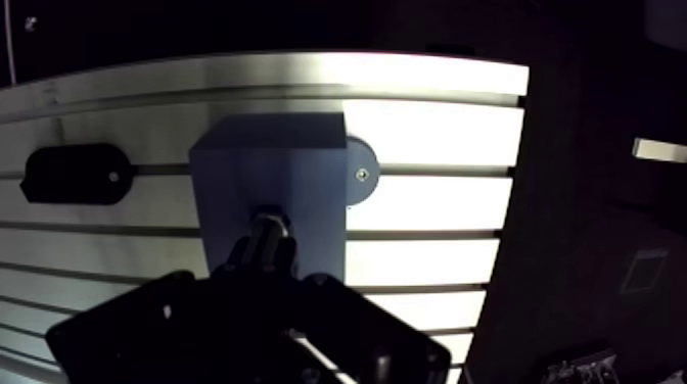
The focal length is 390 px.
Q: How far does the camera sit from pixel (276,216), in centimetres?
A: 18
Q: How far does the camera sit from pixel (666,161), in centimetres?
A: 127
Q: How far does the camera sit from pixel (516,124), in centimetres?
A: 24
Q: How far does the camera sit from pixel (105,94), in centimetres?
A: 22
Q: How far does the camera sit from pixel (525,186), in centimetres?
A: 131
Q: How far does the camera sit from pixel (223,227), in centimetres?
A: 19
